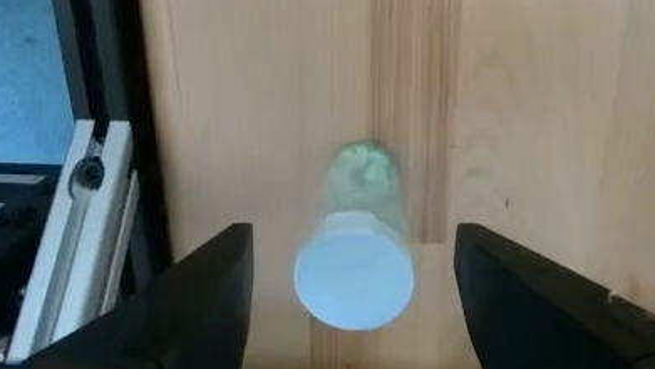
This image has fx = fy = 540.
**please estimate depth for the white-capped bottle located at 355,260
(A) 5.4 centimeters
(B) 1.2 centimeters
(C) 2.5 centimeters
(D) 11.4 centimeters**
D

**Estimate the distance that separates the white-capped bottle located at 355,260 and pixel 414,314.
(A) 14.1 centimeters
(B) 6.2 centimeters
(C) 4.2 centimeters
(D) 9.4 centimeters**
D

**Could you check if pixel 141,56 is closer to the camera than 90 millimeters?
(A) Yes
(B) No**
B

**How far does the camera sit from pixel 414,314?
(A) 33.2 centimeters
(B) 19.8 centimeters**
B

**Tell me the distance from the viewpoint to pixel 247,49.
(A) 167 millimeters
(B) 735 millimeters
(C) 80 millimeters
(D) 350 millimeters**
A

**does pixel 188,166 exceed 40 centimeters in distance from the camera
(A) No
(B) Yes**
A

